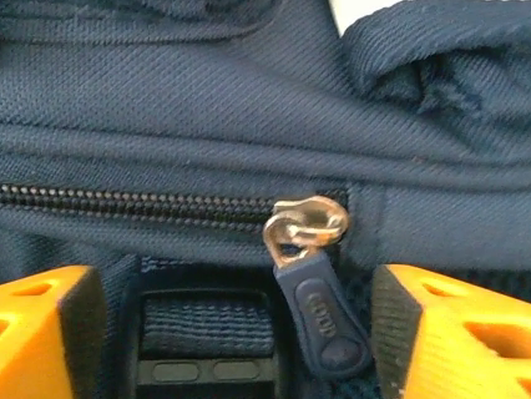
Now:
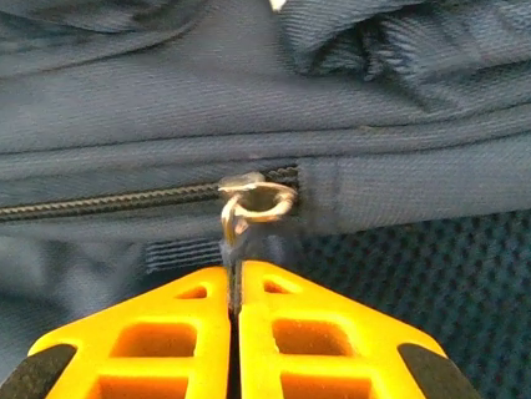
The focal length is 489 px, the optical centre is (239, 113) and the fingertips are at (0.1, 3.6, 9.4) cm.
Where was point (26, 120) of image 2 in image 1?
[80, 93]
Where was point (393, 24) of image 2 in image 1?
[463, 62]
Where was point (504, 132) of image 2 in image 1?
out of view
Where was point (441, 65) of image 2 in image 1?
[508, 109]
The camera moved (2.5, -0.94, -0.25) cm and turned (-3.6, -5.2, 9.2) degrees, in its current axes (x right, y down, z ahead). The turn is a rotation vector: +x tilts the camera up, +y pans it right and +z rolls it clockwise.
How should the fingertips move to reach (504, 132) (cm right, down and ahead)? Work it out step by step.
Same point in image 1: out of view, so can't triangulate
Depth by eye ≈ 10.6 cm
Right of the camera = (x − centre x) × depth ÷ focal length = (504 − 239) × 10.6 ÷ 489 = 5.7 cm
Down from the camera = (y − centre y) × depth ÷ focal length = (132 − 113) × 10.6 ÷ 489 = 0.4 cm
From the fingertips = (right, down, depth) − fingertips = (5.7, 0.4, 10.6) − (0.1, 3.6, 9.4) = (5.6, -3.2, 1.2) cm
Would the fingertips close on that exact spot? no
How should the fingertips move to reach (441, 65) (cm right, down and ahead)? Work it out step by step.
Same point in image 1: (508, 109)
Lens distortion: small
With the camera's turn undone = (508, 109) rotated by (3.6, 5.2, -9.2) degrees = (564, 28)
Parallax in x = 564 − 441 = 123 px
Pixels from centre = 564 − 239 = 325 px
Depth = (focal length × move right − pixels from centre × move ahead) ÷ parallax = (489 × 2.5 − 325 × (-0.25)) ÷ 123 = (1222.5 − (-81.25)) ÷ 123 = 1303.75 ÷ 123 = 10.6 cm
Right of the camera = (x − centre x) × depth ÷ focal length = (441 − 239) × 10.6 ÷ 489 = 4.4 cm
Down from the camera = (y − centre y) × depth ÷ focal length = (65 − 113) × 10.6 ÷ 489 = -1.0 cm
From the fingertips = (right, down, depth) − fingertips = (4.4, -1.0, 10.6) − (0.1, 3.6, 9.4) = (4.3, -4.6, 1.2) cm
Would the fingertips close on that exact spot? no
